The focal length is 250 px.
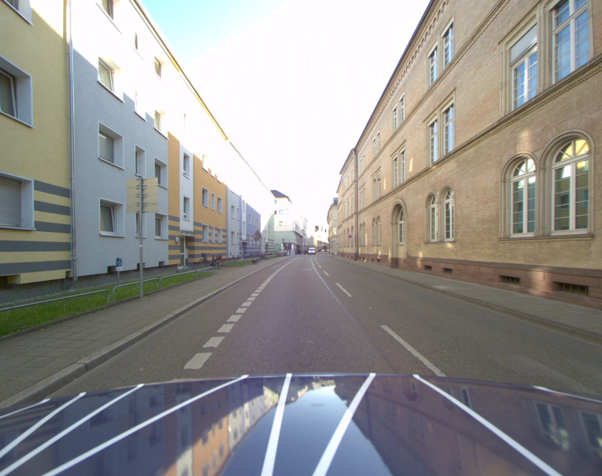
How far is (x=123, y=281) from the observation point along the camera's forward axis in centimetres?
994

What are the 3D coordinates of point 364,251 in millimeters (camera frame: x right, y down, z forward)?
(7129, 1573, 28376)

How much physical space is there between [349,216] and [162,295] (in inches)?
1165

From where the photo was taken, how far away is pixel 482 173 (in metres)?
10.2

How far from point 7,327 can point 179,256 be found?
1051 cm

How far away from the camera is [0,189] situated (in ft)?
19.4

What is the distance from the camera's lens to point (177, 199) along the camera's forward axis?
1425 centimetres

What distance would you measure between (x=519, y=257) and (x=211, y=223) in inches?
728

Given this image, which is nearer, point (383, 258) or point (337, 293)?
point (337, 293)

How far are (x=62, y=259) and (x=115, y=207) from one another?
3.22 metres

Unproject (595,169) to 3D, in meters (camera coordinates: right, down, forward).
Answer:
(7.02, -1.61, 6.35)

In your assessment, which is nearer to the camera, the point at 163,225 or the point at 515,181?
the point at 515,181

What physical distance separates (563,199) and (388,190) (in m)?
13.5

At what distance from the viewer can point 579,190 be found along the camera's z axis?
702 cm

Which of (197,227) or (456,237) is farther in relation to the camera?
(197,227)

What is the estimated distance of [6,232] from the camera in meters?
5.97

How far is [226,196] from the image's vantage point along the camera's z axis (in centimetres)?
2393

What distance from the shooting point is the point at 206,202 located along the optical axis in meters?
19.2

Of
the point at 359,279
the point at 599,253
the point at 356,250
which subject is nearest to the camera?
the point at 599,253

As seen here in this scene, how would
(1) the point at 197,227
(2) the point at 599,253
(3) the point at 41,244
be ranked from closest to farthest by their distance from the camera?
(2) the point at 599,253
(3) the point at 41,244
(1) the point at 197,227

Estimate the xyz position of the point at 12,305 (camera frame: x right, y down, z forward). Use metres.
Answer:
(-7.37, 1.72, 5.86)

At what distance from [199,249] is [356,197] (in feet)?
69.2

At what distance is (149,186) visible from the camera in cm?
688
